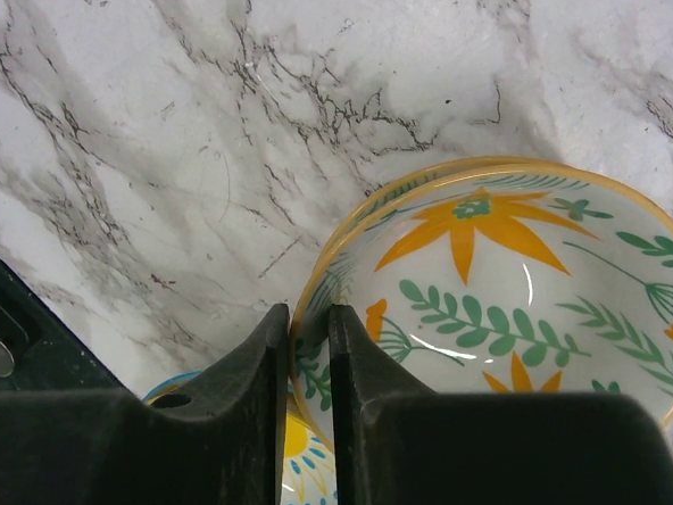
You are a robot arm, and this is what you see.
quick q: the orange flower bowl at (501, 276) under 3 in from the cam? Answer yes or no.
no
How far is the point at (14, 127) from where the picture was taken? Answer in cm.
21.9
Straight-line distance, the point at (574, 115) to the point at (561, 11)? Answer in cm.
3.6
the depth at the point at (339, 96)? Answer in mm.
182
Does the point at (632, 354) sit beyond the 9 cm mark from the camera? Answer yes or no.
yes
